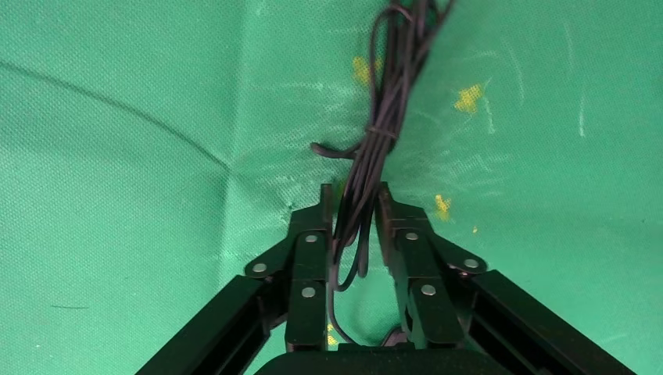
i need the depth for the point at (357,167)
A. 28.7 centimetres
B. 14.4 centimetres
B.
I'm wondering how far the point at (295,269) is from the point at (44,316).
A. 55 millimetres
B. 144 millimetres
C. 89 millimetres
B.
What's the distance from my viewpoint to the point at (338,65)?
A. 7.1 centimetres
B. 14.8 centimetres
B.
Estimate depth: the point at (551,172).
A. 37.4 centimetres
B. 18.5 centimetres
B.
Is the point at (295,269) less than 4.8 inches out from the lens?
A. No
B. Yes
B.
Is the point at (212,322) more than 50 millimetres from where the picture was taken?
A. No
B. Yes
B.
